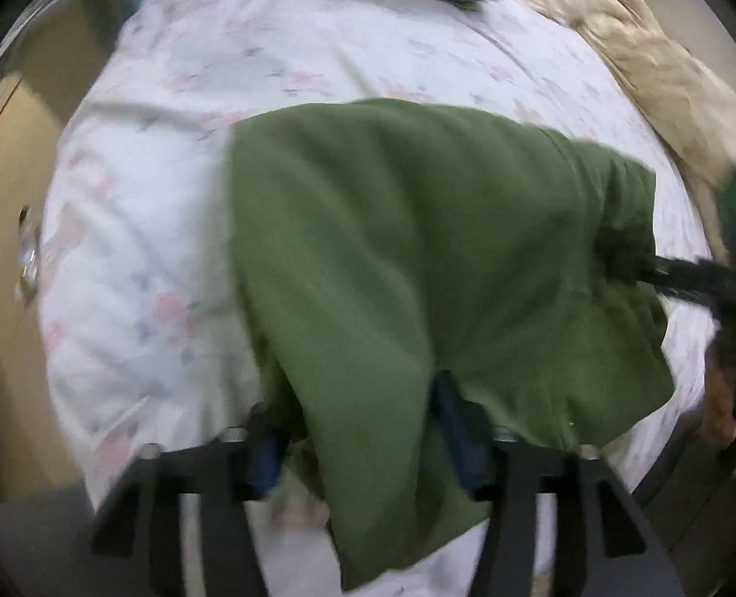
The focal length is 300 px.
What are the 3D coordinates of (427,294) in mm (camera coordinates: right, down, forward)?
(26, -2, 128)

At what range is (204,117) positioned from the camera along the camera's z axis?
159mm

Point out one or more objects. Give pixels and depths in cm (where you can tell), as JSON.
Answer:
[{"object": "beige blanket", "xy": [668, 86]}, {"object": "green pants", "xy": [414, 242], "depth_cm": 12.3}, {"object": "white floral bed sheet", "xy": [137, 261], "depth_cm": 12.9}]

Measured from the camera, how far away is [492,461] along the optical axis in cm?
6.9

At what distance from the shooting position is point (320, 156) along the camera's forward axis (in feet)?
0.364

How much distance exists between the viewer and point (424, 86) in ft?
0.708

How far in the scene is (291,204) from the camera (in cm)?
10.5

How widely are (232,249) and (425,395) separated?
12.0cm

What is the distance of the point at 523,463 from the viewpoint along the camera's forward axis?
6.3cm

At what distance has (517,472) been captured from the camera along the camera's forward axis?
0.060 meters

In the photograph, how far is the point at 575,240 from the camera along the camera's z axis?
0.142 m

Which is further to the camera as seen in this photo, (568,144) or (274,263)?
(568,144)

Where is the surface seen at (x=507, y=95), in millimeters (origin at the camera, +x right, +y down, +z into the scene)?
(152, -222, 245)

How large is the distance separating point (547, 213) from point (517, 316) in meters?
0.056

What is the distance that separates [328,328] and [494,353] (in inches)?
3.64

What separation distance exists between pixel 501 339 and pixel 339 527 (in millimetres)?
117

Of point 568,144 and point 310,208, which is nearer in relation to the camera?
point 310,208

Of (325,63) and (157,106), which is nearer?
(157,106)
